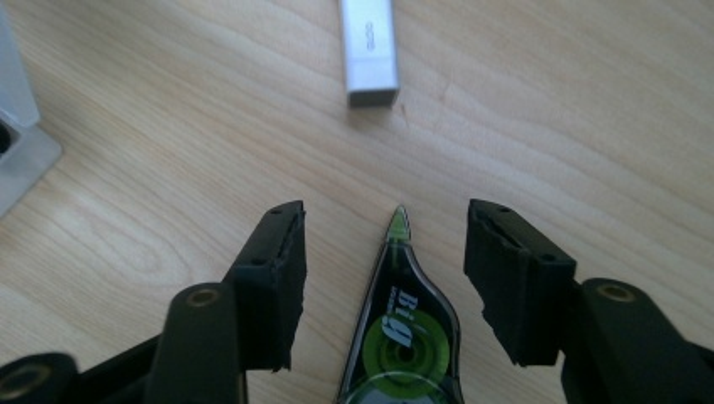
### Seen from the camera, which is farther off, the spot at pixel 438,155 or the green-and-black correction tape dispenser at 401,325?
spot at pixel 438,155

### Tell me the distance between the camera and the spot at pixel 27,189. (Unit: centimetres) Number only.
14.3

### From the camera, how far is the spot at pixel 529,194, in centimetres? Number only.
15.2

### In this picture, how far from the camera is the spot at pixel 241,24, in centimetres? Number only.
15.5

### Please compute the straight-line distance between the spot at pixel 241,24 and the spot at pixel 27,189. (Unit: centimetres) Number only.
10.8

